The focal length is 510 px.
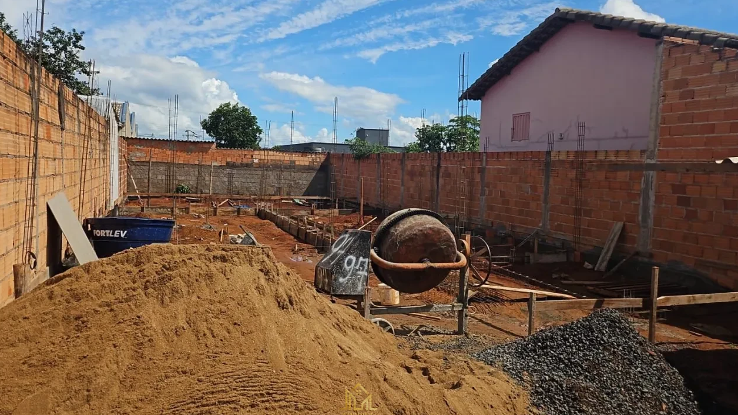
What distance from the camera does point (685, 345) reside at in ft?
20.7

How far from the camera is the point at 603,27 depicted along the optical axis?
12988 mm

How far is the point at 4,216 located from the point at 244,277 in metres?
2.08

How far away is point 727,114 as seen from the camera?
26.1ft

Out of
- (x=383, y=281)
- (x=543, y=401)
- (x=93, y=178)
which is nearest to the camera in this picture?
(x=543, y=401)

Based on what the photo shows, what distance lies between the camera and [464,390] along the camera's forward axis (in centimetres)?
366

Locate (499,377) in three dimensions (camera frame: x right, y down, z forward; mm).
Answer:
(1088, 1425, 4270)

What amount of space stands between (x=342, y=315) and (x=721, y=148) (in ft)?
23.5

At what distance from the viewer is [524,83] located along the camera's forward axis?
1664 cm

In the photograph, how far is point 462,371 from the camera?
4.16 meters

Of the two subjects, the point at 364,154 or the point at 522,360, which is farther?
the point at 364,154

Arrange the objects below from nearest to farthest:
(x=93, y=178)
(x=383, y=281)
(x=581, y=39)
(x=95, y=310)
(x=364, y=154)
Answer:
(x=95, y=310) < (x=383, y=281) < (x=93, y=178) < (x=581, y=39) < (x=364, y=154)

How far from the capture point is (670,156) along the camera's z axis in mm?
8851

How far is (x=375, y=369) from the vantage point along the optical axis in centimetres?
325

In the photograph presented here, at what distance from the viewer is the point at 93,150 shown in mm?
9238

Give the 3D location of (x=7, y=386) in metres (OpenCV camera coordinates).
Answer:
(-1.73, 0.86, 2.39)

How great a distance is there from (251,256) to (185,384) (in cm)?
122

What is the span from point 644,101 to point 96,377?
12.5m

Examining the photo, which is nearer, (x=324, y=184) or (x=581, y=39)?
(x=581, y=39)

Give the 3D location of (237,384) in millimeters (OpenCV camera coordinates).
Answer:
(-677, 909, 2585)

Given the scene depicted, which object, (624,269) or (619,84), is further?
(619,84)

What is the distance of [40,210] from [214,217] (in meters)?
12.5

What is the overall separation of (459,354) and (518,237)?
26.3ft
